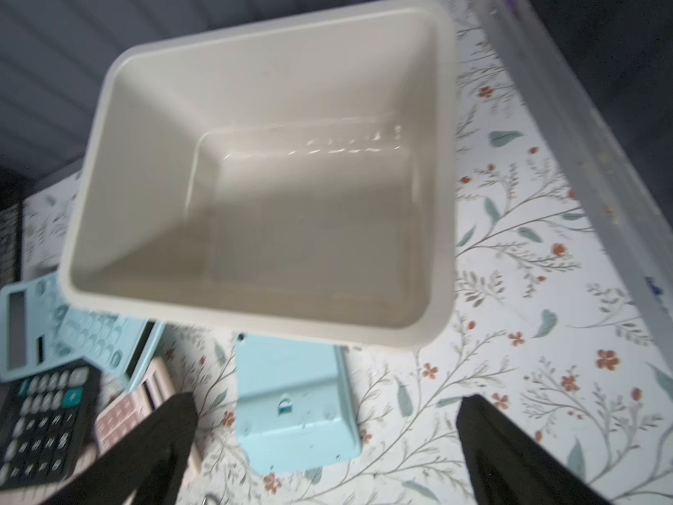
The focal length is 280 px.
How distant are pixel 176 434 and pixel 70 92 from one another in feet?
1.61

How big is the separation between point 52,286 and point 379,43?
503mm

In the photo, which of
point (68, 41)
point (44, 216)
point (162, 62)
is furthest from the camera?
point (44, 216)

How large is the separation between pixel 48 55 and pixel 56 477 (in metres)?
0.47

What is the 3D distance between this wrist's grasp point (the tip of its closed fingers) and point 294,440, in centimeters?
21.6

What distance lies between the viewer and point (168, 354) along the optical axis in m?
0.36

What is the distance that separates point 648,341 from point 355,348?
0.835 ft

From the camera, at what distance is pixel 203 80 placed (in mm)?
259

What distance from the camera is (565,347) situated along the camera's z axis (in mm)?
263

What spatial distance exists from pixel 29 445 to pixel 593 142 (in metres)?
0.75

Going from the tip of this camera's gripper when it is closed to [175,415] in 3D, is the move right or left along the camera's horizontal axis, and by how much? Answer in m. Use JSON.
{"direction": "left", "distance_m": 0.045}

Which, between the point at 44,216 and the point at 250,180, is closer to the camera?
the point at 250,180

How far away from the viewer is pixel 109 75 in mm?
240

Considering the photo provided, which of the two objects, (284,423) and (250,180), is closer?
(284,423)

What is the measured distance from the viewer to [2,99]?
35.5 centimetres

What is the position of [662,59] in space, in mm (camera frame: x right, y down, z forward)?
(284, -156, 252)

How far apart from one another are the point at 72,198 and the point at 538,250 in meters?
0.64

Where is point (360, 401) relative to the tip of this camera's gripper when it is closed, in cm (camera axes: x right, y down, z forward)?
(2.6, 9.4, 19.9)

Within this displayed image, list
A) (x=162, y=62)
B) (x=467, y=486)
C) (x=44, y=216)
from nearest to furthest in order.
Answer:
(x=162, y=62) < (x=467, y=486) < (x=44, y=216)

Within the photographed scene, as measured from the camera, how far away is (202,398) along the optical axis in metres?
0.34

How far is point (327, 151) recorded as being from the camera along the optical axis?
330mm

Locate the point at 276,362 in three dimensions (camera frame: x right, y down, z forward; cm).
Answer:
(-6.5, 10.9, 30.3)

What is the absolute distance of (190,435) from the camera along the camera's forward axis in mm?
91

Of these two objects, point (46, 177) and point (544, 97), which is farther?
point (46, 177)

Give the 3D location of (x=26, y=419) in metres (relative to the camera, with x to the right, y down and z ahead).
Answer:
(-0.393, 0.198, 0.350)

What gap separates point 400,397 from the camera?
28.7 centimetres

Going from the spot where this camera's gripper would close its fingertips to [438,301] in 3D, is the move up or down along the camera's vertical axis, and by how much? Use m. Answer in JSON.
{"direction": "up", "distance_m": 0.024}
